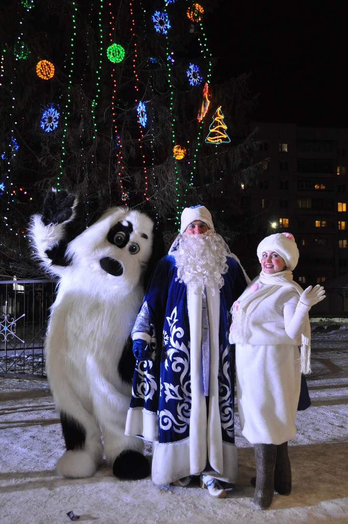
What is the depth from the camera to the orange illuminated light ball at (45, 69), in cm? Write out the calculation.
Edge pixels: (45, 59), (45, 80)
Actual size parallel to the image plane ≈ 33.5 cm
Apparent size = 80 - 59 = 21 px
Focal length ≈ 430 px
Depth = focal length * actual size / apparent size = 430 * 33.5 / 21 = 686.0 cm
